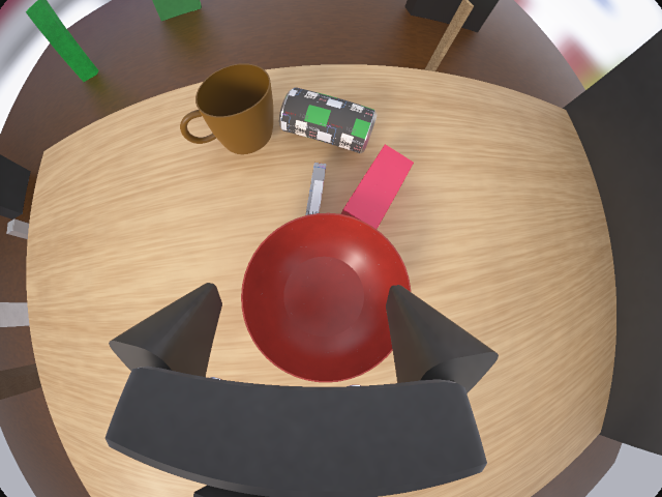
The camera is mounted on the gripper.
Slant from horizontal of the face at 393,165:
0 degrees
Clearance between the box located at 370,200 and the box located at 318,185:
2.6 cm
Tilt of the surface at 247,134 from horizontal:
87 degrees
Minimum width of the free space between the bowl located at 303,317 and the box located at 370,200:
0.9 cm
